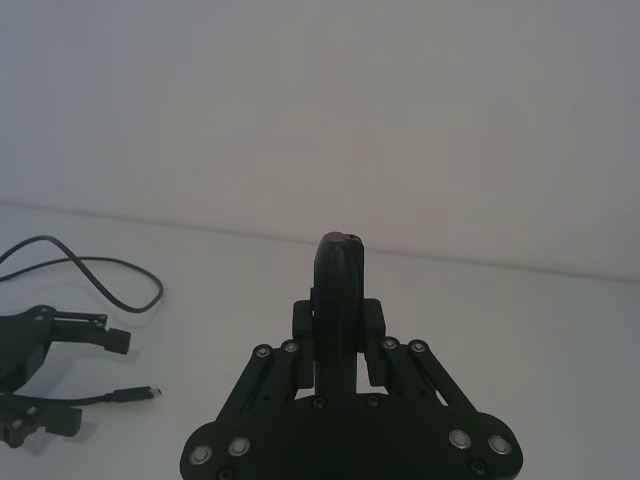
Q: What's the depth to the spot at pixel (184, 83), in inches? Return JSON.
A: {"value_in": 21.6}
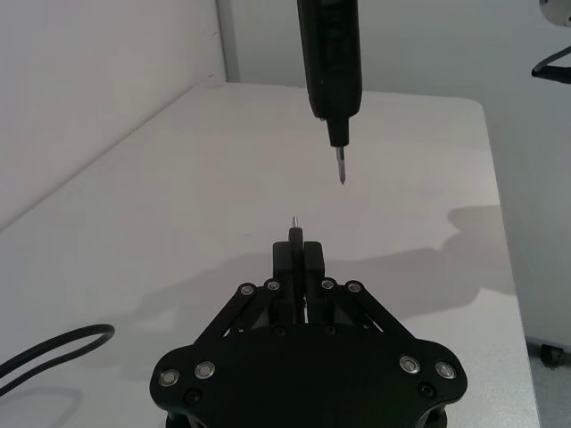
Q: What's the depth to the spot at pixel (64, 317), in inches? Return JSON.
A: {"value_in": 11.2}
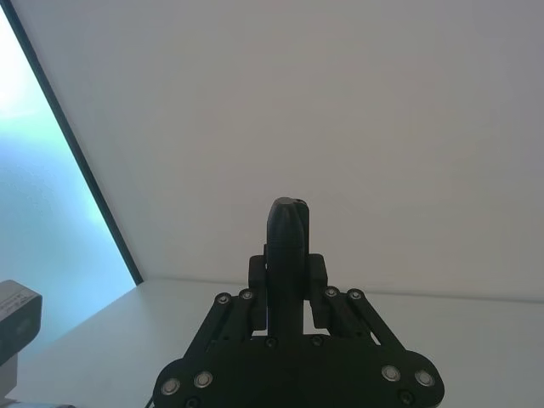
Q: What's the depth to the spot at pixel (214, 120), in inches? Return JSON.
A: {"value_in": 23.2}
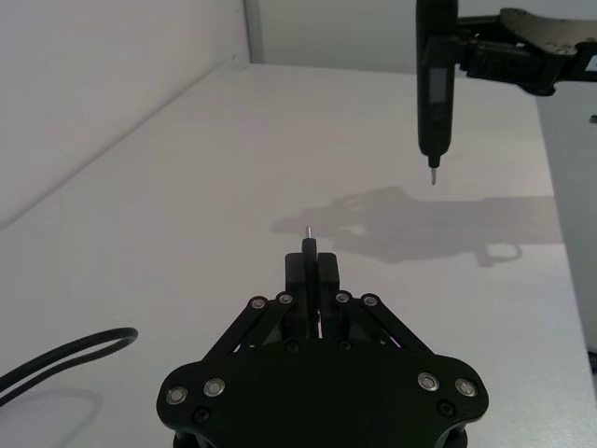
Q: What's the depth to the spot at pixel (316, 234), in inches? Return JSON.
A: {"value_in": 12.7}
